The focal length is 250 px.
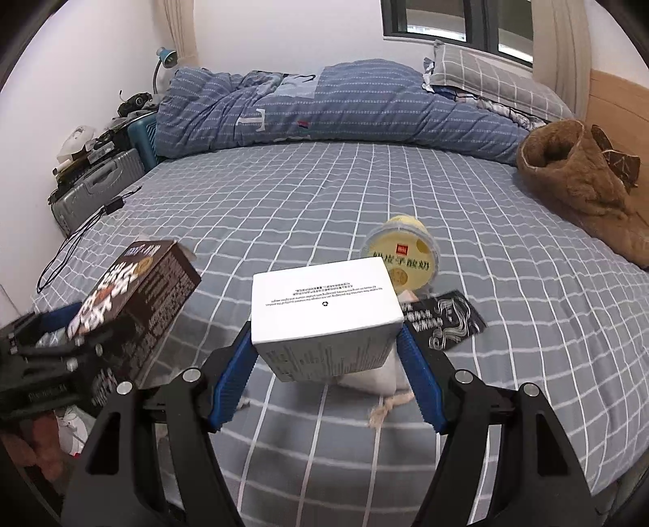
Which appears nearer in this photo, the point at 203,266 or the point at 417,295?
the point at 417,295

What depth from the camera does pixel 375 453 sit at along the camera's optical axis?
0.149 meters

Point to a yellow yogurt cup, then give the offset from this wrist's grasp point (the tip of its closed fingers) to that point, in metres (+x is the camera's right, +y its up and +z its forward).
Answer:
(401, 256), offset (0.071, 0.045, 0.118)

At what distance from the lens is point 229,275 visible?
1.039ft

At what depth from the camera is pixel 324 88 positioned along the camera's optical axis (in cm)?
68.2

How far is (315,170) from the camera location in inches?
23.63

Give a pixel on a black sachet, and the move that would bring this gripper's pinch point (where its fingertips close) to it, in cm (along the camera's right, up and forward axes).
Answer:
(446, 320), offset (11.8, -2.1, 10.5)

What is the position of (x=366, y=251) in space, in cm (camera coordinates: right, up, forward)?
(3.8, 1.3, 26.0)

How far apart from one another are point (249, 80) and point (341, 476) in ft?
4.027

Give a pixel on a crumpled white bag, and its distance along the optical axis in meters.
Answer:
[377, 377], 0.183 meters

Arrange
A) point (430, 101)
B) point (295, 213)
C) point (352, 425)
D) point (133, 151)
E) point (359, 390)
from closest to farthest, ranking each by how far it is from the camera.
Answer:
point (352, 425), point (359, 390), point (295, 213), point (430, 101), point (133, 151)

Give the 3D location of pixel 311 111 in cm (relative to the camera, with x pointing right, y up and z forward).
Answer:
(-6.3, 49.9, 70.6)

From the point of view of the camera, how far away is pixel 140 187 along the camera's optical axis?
2.238 ft

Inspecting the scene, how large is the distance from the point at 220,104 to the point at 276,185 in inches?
23.13

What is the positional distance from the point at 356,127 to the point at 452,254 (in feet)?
1.947

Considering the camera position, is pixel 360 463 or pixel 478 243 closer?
pixel 360 463

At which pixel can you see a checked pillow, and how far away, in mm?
[486,76], 564 mm

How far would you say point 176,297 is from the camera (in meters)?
0.164

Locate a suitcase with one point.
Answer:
(93,190)

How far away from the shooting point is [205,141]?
81.2cm

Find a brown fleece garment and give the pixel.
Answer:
(588, 190)

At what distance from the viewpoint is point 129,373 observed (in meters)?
0.113

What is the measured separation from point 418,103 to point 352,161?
31.3cm
